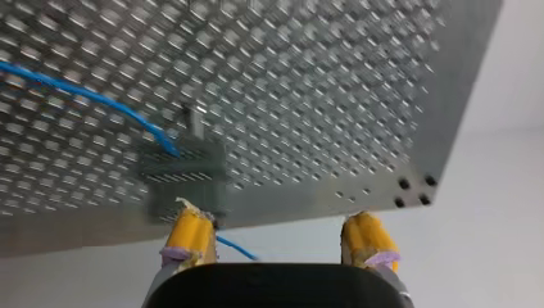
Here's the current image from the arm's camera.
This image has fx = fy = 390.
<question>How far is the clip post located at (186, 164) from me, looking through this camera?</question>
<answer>The distance from the camera to the clip post located at (186, 164) is 8.7 inches.</answer>
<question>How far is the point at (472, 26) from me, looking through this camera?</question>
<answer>The distance from the camera to the point at (472, 26) is 11.9 inches.</answer>
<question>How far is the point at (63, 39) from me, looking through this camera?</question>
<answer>The distance from the camera to the point at (63, 39) is 10.4 inches.</answer>
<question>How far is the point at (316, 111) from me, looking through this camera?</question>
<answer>The distance from the camera to the point at (316, 111) is 13.1 inches.</answer>
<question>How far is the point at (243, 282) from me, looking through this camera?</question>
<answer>The distance from the camera to the point at (243, 282) is 3.1 inches.</answer>
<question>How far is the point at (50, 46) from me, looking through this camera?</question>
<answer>The distance from the camera to the point at (50, 46) is 10.5 inches.</answer>
